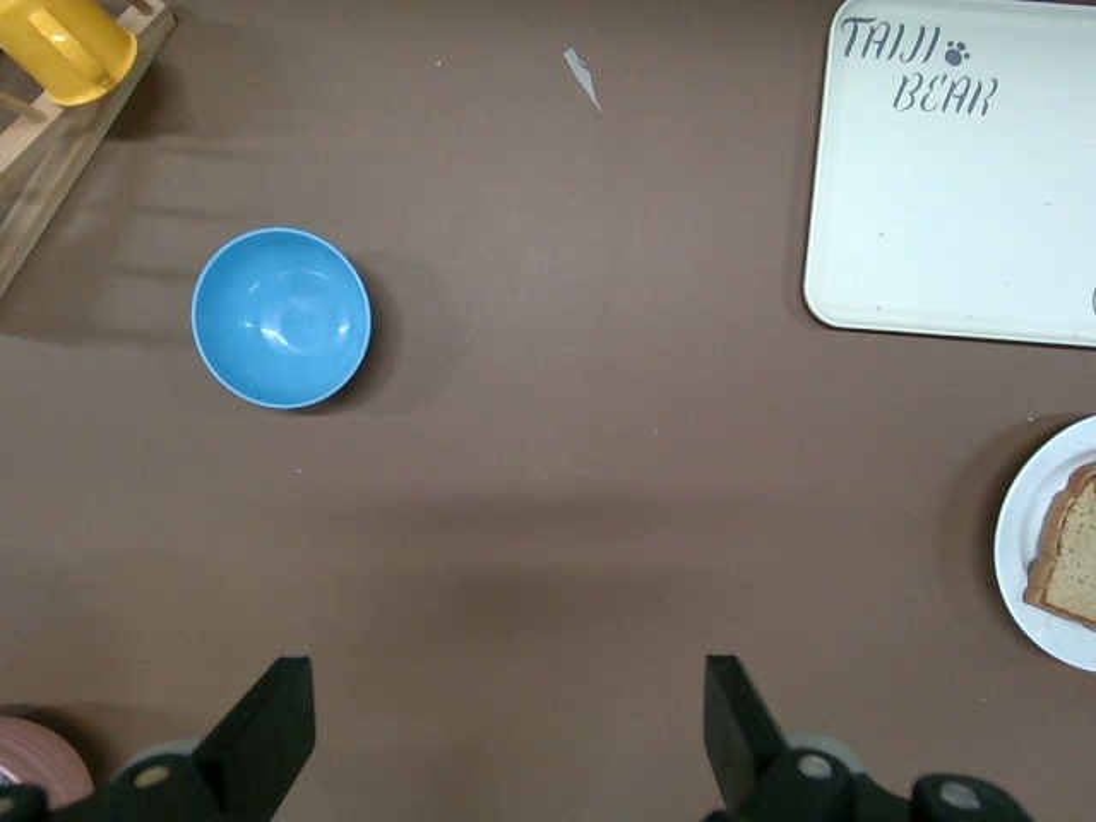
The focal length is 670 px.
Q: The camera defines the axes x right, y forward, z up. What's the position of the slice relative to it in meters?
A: (0.412, 0.530, -0.121)
